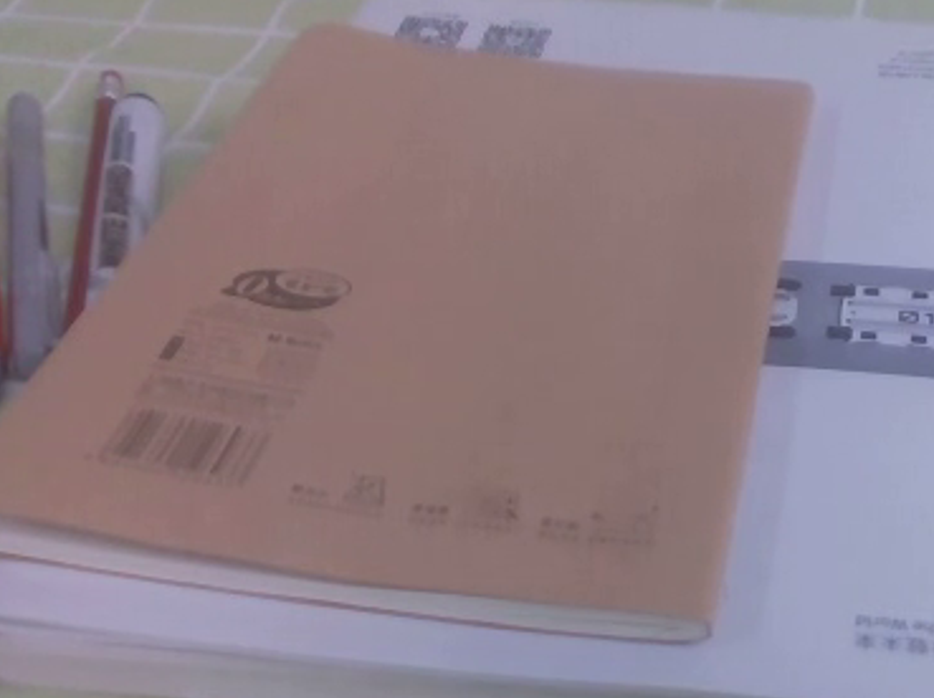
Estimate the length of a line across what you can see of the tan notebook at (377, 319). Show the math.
True size: about 14.0 cm
Opposite edges: (110, 286), (758, 367)
Apparent size = sqrt((758 - 110)^2 + (367 - 286)^2) = 653 px
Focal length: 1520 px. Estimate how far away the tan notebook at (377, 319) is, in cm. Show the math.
Distance from the camera = focal length * true size / apparent size = 1520 * 14.0 / 653 = 32.6 cm
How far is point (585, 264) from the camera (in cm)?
34.9
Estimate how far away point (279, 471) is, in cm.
29.3
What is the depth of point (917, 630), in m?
0.28
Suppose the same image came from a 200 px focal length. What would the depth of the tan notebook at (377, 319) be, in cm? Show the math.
Distance from the camera = focal length * true size / apparent size = 200 * 14.0 / 653 = 4.3 cm
